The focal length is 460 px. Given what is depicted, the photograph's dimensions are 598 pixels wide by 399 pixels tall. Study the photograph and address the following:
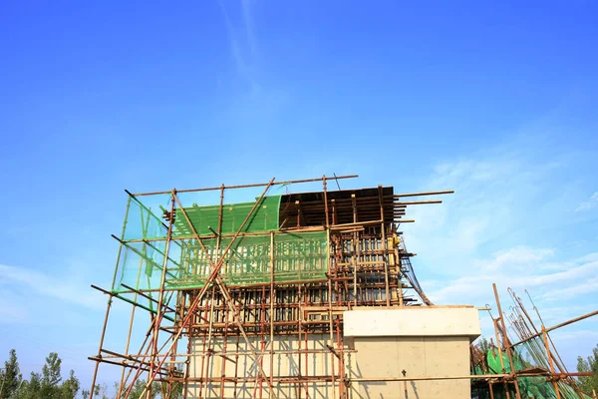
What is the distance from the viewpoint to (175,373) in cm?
1834

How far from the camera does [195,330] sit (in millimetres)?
18453

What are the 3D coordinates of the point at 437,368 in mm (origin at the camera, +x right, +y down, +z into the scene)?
(4380, 5360, 14711)

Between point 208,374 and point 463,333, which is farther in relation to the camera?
point 208,374

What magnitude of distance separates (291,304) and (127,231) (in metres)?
6.74

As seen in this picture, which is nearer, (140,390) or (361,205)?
(361,205)

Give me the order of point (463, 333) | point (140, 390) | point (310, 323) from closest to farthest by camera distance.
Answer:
point (463, 333) < point (310, 323) < point (140, 390)

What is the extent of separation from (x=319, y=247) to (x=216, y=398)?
23.2ft

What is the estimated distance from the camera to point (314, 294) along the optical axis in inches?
727

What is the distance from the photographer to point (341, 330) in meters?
17.4

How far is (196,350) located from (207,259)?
4.42 meters

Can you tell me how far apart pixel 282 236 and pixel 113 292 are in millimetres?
6037

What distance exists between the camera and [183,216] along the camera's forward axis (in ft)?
57.8

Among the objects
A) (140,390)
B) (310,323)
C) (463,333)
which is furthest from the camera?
(140,390)

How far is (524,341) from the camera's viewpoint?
14.5 metres

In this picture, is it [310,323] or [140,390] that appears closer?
[310,323]

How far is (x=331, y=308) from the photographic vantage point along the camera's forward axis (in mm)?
15031

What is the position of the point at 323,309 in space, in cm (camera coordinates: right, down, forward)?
(83, 377, 1585)

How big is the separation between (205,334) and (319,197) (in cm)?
711

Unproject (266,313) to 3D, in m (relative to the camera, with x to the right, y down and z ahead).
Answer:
(-1.28, 4.51, 18.34)

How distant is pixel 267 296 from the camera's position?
18.7 meters

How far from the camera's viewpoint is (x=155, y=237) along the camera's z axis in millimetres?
17219

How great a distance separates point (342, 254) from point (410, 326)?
4.78 m
